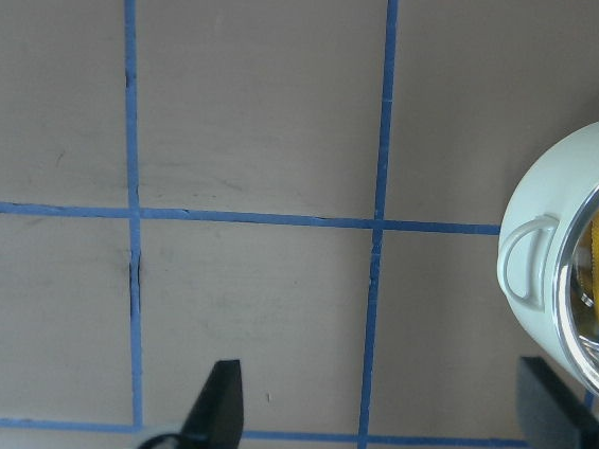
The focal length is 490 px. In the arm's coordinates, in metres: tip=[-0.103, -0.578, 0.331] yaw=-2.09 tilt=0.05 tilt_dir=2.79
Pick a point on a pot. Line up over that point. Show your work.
Pot: pixel (525, 247)
Spot straight below the gripper: (347, 203)
Gap right in the picture ≈ 0.138 m
Gap up in the picture ≈ -0.020 m
Picture right, in the arm's axes = (cos(yaw), sin(yaw)) = (cos(-2.09), sin(-2.09)) = (-0.496, -0.868)
Picture up, in the arm's axes = (-sin(yaw), cos(yaw)) = (0.868, -0.496)
Move = gap right · picture right + gap up · picture up = 0.138 · (-0.496, -0.868) + (-0.020) · (0.868, -0.496) = (-0.086, -0.110) m
Target = tip + move = (-0.103, -0.578) + (-0.086, -0.110) = (-0.189, -0.688) m
Length of the move = √((-0.086)² + (-0.110)²) = 0.140 m
Lined up before the move (within 0.02 m)? 0.140 ≥ 0.02, so no
